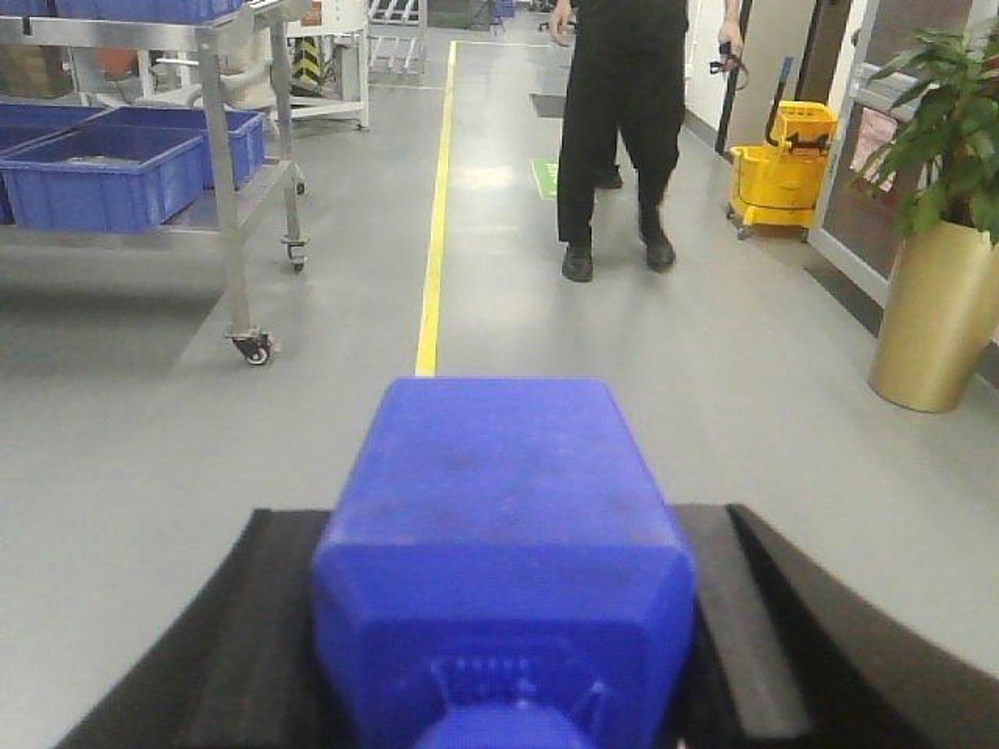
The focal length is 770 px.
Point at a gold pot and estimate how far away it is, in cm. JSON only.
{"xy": [935, 312], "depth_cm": 193.6}
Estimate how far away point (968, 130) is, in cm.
170.0
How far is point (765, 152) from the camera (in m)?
3.144
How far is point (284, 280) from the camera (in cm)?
255.8
